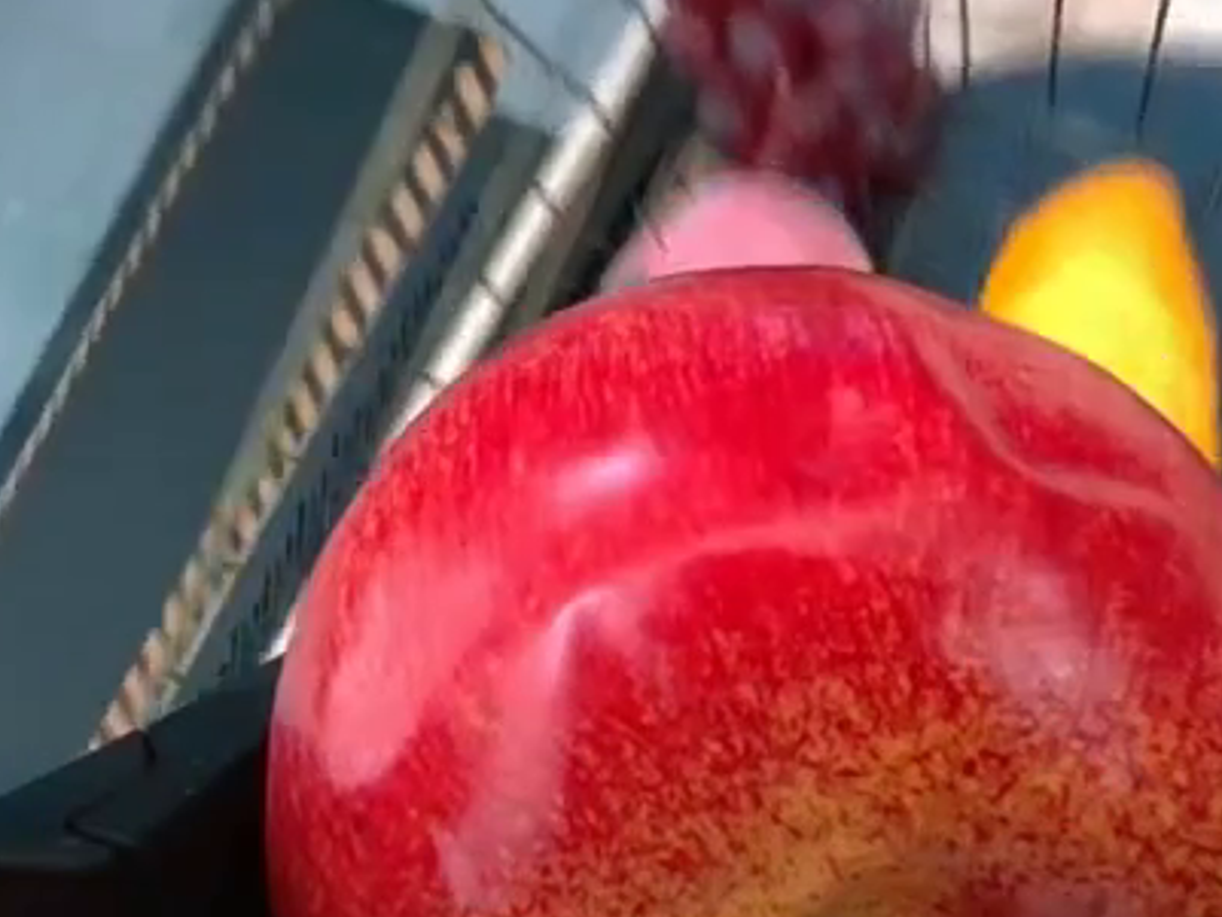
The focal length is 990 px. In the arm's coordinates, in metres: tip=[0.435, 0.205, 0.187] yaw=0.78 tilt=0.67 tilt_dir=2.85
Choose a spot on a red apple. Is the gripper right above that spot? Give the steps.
Red apple: pixel (802, 653)
Where the gripper would land: (749, 651)
Error right in the picture ≈ 0.018 m
Error up in the picture ≈ -0.003 m
Picture right, in the arm's axes = (cos(yaw), sin(yaw)) = (cos(0.78), sin(0.78)) = (0.711, 0.703)
Picture up, in the arm's axes = (-sin(yaw), cos(yaw)) = (-0.703, 0.711)
Move = error right * picture right + error up * picture up = 0.018 * (0.711, 0.703) + (-0.003) * (-0.703, 0.711) = (0.015, 0.011) m
New position = tip + move = (0.435, 0.205) + (0.015, 0.011) = (0.450, 0.216) m
Distance to move = sqrt(0.015^2 + 0.011^2) = 0.019 m
Lined up (within 0.02 m)? 0.019 < 0.02, so yes
